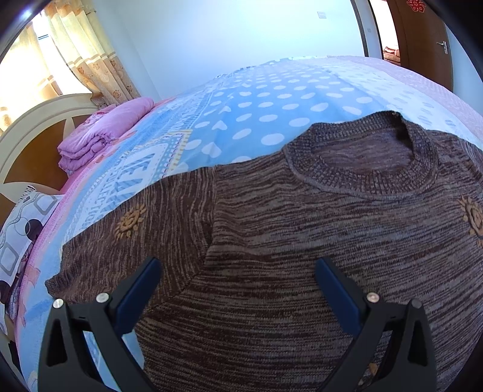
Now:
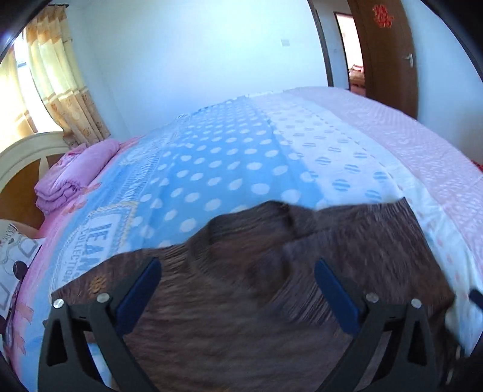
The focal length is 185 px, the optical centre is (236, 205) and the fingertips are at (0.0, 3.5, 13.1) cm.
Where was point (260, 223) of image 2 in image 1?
[370, 133]
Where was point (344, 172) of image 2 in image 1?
[422, 112]
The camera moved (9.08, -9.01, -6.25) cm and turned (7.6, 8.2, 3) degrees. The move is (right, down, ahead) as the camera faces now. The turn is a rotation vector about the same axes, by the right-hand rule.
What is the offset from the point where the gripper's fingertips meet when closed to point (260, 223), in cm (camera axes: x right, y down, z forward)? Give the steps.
Same point in image 1: (370, 133)
Lens distortion: too large to triangulate
Estimated depth ≈ 25.0 cm
Right of the camera = (x − centre x) × depth ÷ focal length = (260 − 236) × 25.0 ÷ 185 = 3.2 cm
Down from the camera = (y − centre y) × depth ÷ focal length = (223 − 205) × 25.0 ÷ 185 = 2.4 cm
From the fingertips = (right, down, depth) − fingertips = (3.2, 2.4, 25.0) − (0.0, 3.5, 13.1) = (3.2, -1.1, 11.9) cm
Is that point where the fingertips would close? no
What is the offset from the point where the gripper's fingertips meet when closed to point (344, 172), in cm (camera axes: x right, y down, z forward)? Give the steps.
Same point in image 1: (422, 112)
Lens distortion: too large to triangulate
Estimated depth ≈ 28.1 cm
Right of the camera ≈ 19.0 cm
Down from the camera ≈ -5.7 cm
From the fingertips = (right, down, depth) − fingertips = (19.0, -5.7, 28.1) − (0.0, 3.5, 13.1) = (19.0, -9.2, 15.0) cm
Is that point where the fingertips would close? no
